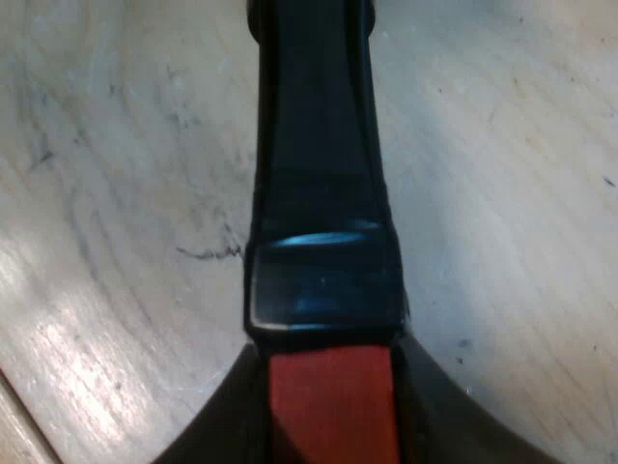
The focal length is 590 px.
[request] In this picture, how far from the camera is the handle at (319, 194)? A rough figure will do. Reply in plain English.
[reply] Around 94 millimetres.
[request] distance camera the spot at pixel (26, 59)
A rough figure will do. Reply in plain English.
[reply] It's roughly 197 millimetres from the lens.
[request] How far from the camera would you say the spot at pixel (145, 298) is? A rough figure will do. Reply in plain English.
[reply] The camera is 174 millimetres from the spot at pixel (145, 298).
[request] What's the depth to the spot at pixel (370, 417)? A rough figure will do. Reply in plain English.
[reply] The depth is 88 millimetres.
